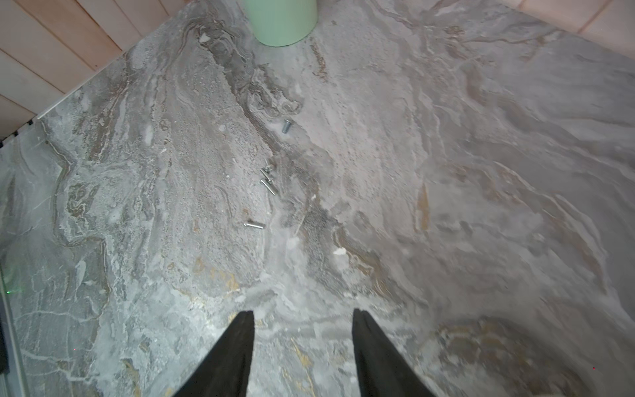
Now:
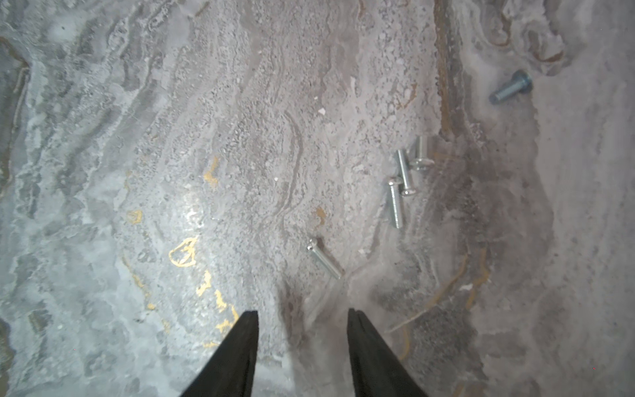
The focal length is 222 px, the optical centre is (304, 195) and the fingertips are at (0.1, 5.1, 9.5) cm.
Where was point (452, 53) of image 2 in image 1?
[263, 128]
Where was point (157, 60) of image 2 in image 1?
[156, 201]
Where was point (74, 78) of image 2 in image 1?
[125, 231]
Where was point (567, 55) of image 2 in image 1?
[300, 104]
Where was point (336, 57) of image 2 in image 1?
[223, 156]
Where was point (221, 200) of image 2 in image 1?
[204, 234]
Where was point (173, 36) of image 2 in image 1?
[159, 189]
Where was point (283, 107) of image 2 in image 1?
[212, 185]
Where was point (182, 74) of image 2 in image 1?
[169, 199]
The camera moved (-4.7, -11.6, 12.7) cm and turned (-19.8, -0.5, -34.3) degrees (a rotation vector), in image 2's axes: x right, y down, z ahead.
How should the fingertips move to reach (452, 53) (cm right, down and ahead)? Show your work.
Match in image 1: (263, 128)
Lens distortion: small
With the camera's turn undone = (263, 128) rotated by (19.8, 0.5, 34.3) degrees = (336, 21)
Shift in x = 336 - 452 = -116 px
Pixels from centre = 336 - 304 = 32 px
Depth = (focal length · move right - pixels from centre · move ahead) / shift = (222 · (-4.7) - 32 · 12.7) / (-116) = (-1043.4 - 406.4) / (-116) = -1449.8 / (-116) = 12.5 cm
Right of the camera ≈ 8.4 cm
Down from the camera ≈ -7.5 cm
Offset = (right, down, depth) - fingertips = (8.4, -7.5, 12.5) - (0.1, 5.1, 9.5) = (8.3, -12.6, 3.0) cm
Would the fingertips close on that exact spot? no
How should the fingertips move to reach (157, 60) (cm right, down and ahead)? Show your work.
Match in image 1: (156, 201)
Lens distortion: small
With the camera's turn undone = (156, 201) rotated by (19.8, 0.5, 34.3) degrees = (189, 29)
Shift in x = 189 - 157 = 32 px
Pixels from centre = 189 - 304 = -115 px
Depth = (focal length · move right - pixels from centre · move ahead) / shift = (222 · (-4.7) - (-115) · 12.7) / 32 = (-1043.4 - (-1460.5)) / 32 = 417.1 / 32 = 13.0 cm
Right of the camera ≈ -8.6 cm
Down from the camera ≈ -7.3 cm
Offset = (right, down, depth) - fingertips = (-8.6, -7.3, 13.0) - (0.1, 5.1, 9.5) = (-8.7, -12.4, 3.5) cm
Would the fingertips close on that exact spot? no
